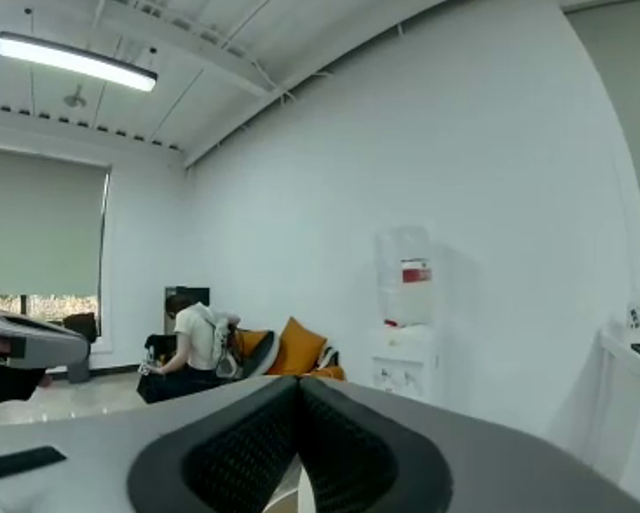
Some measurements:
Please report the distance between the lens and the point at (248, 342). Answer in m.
1.91 meters
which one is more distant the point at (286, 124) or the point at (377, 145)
The point at (286, 124)
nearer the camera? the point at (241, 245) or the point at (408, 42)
The point at (408, 42)
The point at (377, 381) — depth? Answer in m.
1.17 meters
